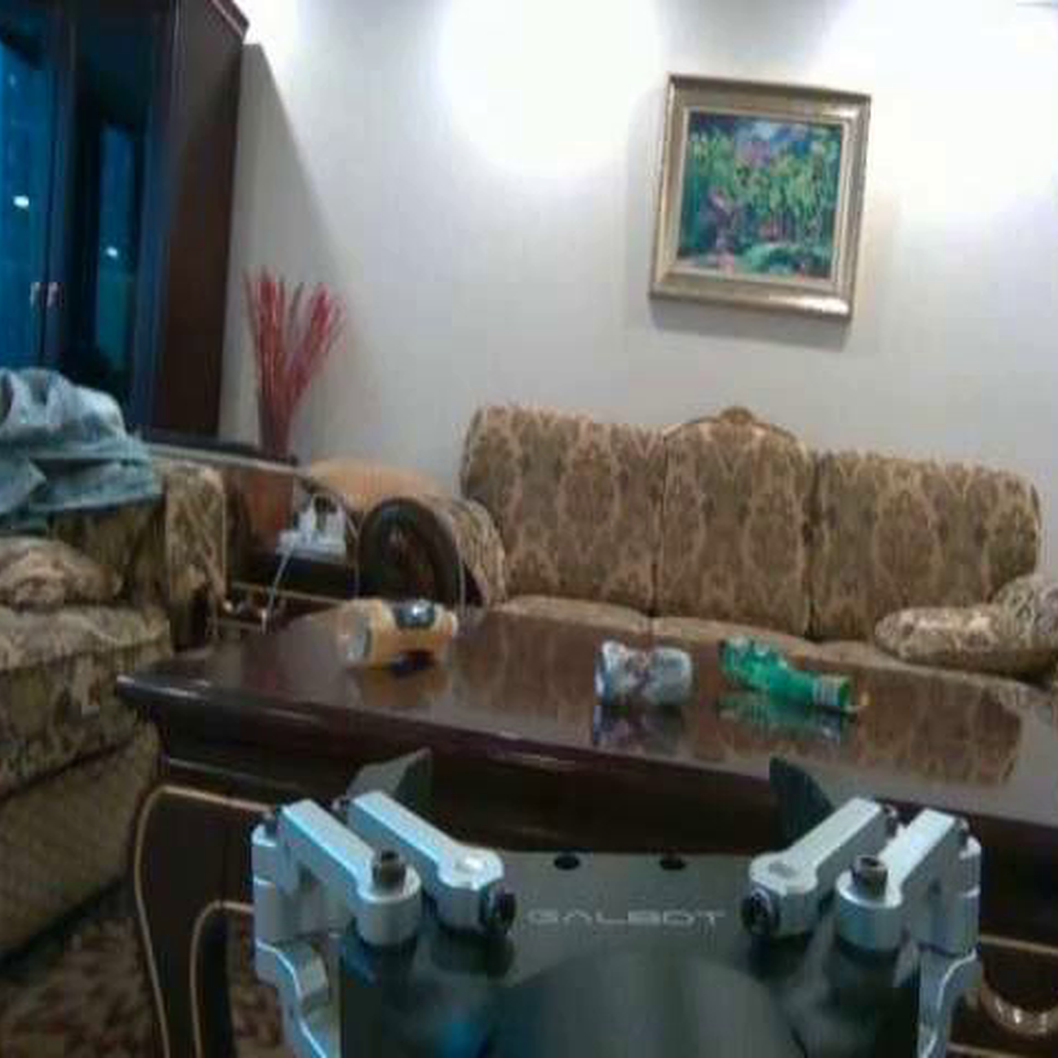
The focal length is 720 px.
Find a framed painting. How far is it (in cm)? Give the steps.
Pixel: (761, 159)
Edge pixels: (659, 187), (861, 206)
Size in pixels = √((861 − 659)² + (206 − 187)²) = 203 px
Actual size ≈ 79.0 cm
Distance from the camera = focal length × actual size / size in pixels = 720 × 79.0 / 203 = 280.2 cm
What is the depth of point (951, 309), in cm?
276.8
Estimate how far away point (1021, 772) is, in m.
0.871
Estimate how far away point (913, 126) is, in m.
2.775
